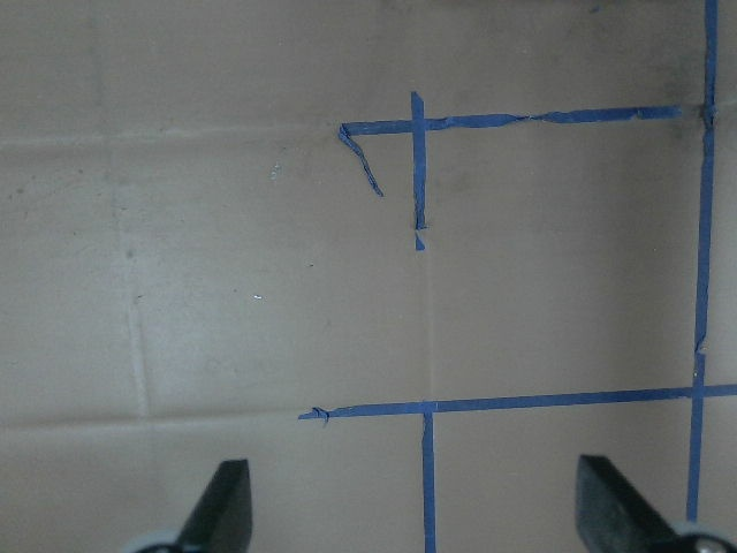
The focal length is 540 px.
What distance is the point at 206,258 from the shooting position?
0.45 meters

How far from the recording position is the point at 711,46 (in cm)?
42.9

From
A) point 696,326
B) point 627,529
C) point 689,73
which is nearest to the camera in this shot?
point 627,529

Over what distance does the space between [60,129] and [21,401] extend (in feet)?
0.78

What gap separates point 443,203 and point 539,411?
0.20 meters

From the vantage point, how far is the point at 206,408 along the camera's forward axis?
0.47 metres

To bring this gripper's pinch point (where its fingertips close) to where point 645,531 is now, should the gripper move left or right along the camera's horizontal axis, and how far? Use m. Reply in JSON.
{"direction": "right", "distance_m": 0.045}

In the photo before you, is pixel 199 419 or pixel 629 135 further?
pixel 199 419

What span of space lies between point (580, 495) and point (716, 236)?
402mm

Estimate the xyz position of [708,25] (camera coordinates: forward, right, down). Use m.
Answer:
(0.427, 0.272, -0.201)

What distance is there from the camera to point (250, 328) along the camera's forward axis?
1.508 feet

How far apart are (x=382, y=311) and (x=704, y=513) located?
0.35m

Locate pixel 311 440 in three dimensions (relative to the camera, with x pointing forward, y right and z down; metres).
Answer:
(0.476, -0.053, 0.146)

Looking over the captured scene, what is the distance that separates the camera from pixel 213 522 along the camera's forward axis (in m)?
0.11

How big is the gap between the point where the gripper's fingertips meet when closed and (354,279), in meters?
0.30

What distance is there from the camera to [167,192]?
0.44 metres

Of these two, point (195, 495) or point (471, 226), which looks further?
point (195, 495)

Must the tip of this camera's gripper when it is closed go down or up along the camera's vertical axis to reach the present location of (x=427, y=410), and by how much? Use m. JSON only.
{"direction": "down", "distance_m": 0.061}

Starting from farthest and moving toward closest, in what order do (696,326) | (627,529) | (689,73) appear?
(696,326) > (689,73) > (627,529)

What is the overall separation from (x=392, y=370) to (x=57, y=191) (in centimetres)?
31.7

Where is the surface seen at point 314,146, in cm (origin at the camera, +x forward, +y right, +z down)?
(43.8, -4.6, -10.6)

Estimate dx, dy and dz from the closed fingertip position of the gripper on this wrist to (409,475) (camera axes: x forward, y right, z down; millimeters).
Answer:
(322, 23, 121)

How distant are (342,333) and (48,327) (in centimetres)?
25.1

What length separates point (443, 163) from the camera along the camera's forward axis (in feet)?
1.45

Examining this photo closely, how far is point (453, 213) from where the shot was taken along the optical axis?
0.45 metres

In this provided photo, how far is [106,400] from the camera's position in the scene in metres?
0.47
